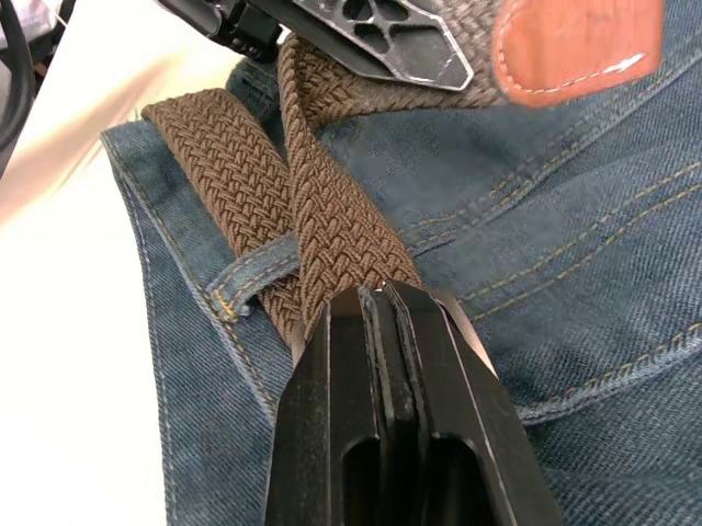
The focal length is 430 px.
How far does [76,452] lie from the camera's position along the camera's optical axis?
15.1cm

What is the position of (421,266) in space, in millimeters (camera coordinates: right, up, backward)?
(20, -2, -122)

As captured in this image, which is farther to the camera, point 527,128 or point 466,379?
point 527,128

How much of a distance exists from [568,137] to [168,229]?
0.443ft

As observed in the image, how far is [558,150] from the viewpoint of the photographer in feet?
0.460

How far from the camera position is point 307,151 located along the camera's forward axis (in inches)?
4.66

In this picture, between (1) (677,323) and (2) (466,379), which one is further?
(1) (677,323)

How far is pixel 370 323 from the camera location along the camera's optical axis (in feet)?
0.235

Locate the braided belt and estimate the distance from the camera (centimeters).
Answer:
[330, 235], 10.7 centimeters

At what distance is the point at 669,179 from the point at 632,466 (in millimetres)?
79

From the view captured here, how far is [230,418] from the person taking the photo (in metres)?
0.109

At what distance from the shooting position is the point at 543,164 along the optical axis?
0.139 meters

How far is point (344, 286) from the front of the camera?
0.327 feet

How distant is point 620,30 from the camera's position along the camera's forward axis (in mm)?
98

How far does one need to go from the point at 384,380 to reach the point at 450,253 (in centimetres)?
6.8

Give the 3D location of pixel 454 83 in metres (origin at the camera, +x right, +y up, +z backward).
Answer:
(0.026, 0.044, -0.109)

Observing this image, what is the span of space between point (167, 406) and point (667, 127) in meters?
0.169

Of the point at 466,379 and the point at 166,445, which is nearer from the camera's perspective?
the point at 466,379
